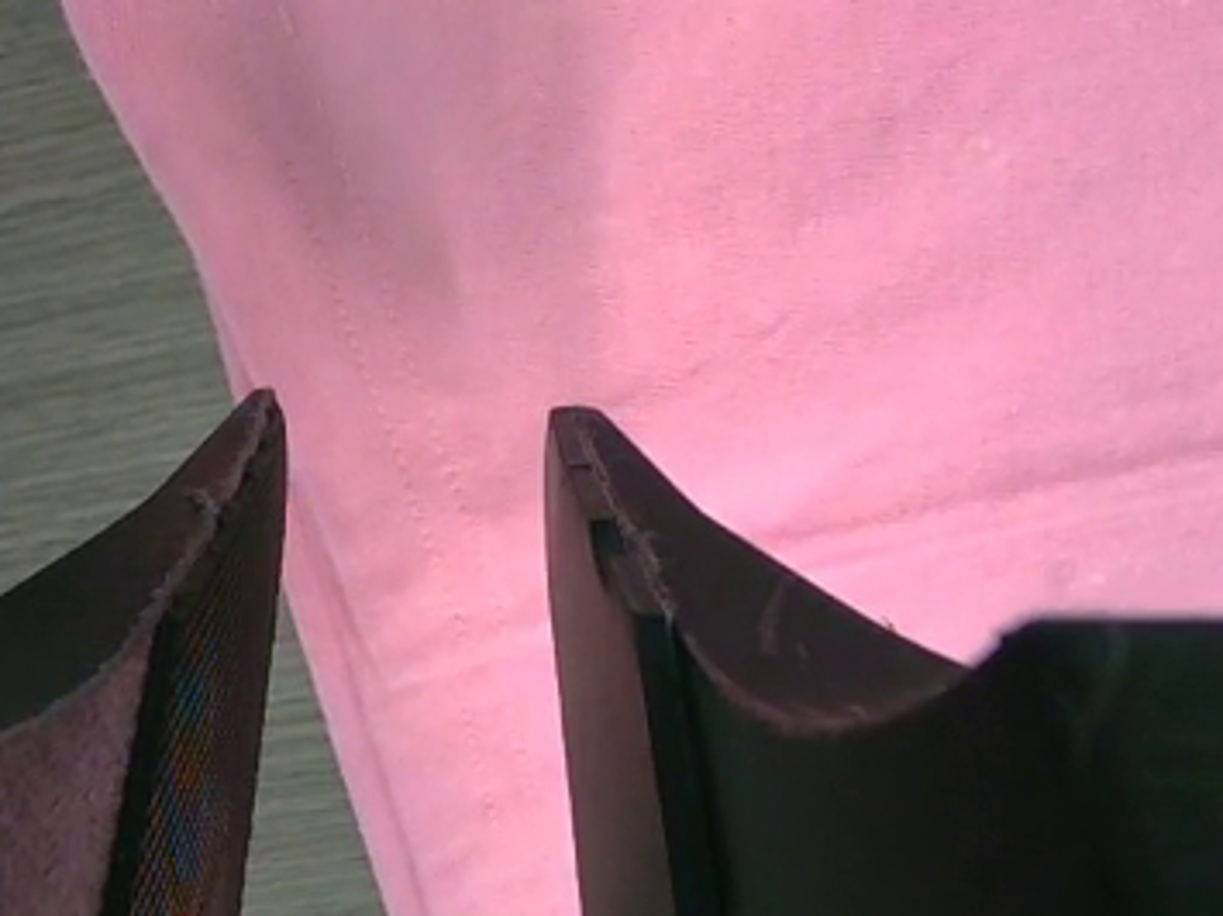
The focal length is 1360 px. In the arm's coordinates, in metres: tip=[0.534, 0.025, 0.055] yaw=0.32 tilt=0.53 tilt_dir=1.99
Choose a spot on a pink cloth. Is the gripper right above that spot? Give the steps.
Pink cloth: at (983, 98)
Where the gripper would land: (439, 308)
Offset right in the image ≈ 0.067 m
Offset up in the image ≈ 0.030 m
Image right, in the arm's axes = (cos(yaw), sin(yaw)) = (cos(0.32), sin(0.32)) = (0.949, 0.315)
Image up, in the arm's axes = (-sin(yaw), cos(yaw)) = (-0.315, 0.949)
Move = offset right × image right + offset up × image up = 0.067 × (0.949, 0.315) + 0.030 × (-0.315, 0.949) = (0.054, 0.050) m
Target = tip + move = (0.534, 0.025) + (0.054, 0.050) = (0.588, 0.075) m
Distance to move = √(0.054² + 0.050²) = 0.074 m
Lined up (within 0.02 m)? 0.074 ≥ 0.02, so no
